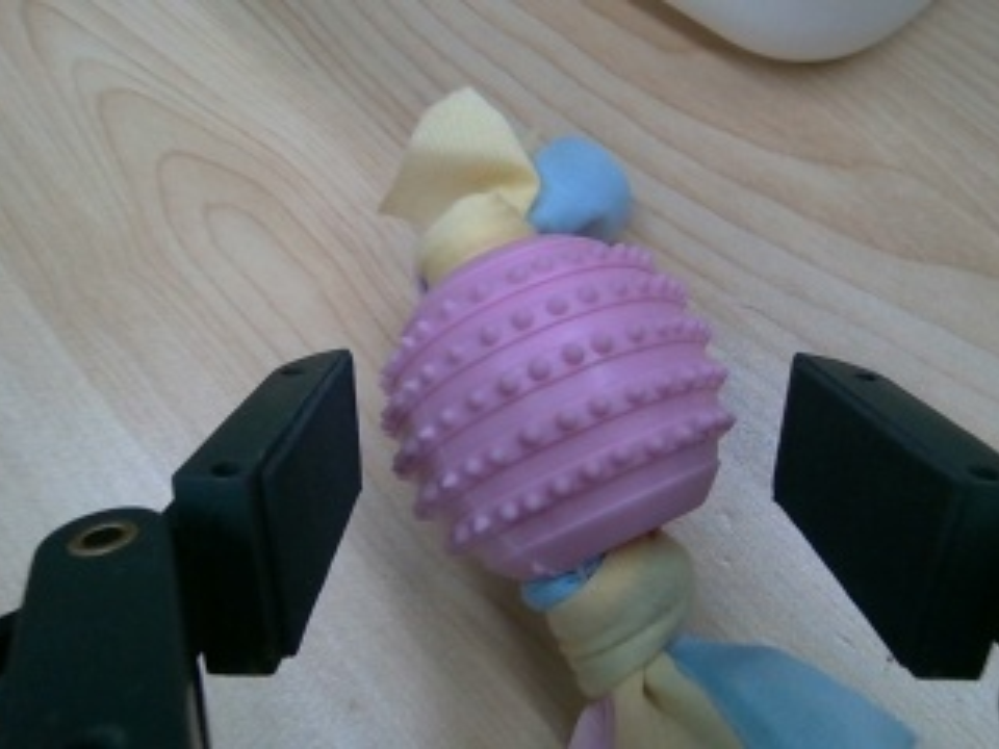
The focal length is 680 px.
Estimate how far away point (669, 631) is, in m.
0.105
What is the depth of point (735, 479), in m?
0.139
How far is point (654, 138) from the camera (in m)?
0.169
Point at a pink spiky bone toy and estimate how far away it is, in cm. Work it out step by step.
Position in the image: (557, 419)
Endpoints: (446, 535), (720, 399)
Apparent span = √((720 - 446)² + (535 - 399)²) = 306 px
Real span ≈ 4.5 cm
Depth = focal length × real span / apparent span = 680 × 4.5 / 306 = 10.0 cm
